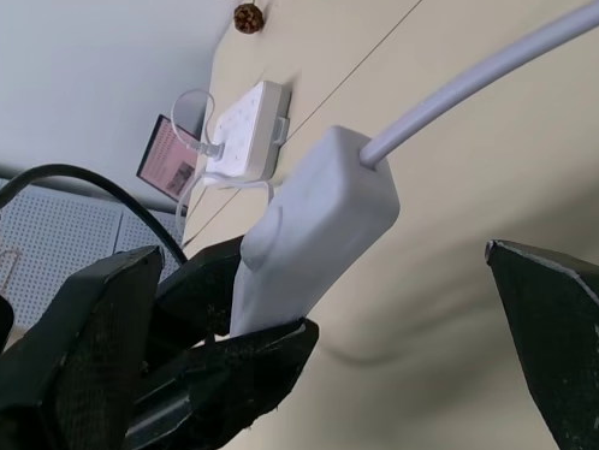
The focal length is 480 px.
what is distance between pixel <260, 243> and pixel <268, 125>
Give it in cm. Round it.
approximately 32 cm
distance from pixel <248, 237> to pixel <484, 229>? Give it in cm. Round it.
approximately 10 cm
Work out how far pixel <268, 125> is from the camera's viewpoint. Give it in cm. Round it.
approximately 41 cm
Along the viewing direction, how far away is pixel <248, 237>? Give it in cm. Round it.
approximately 11 cm
